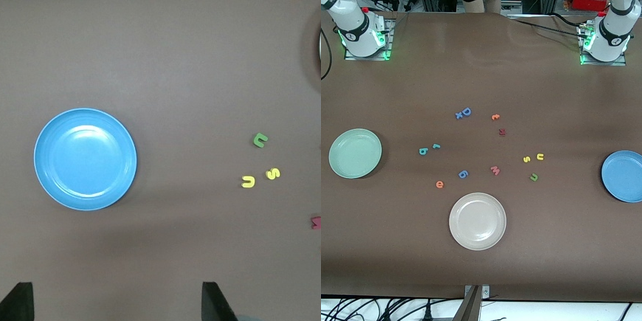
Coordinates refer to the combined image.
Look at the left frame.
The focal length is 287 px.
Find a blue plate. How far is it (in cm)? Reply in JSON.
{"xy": [86, 159], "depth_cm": 56.6}
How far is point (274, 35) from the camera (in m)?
0.532
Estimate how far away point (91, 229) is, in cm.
59.6
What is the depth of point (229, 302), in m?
0.624
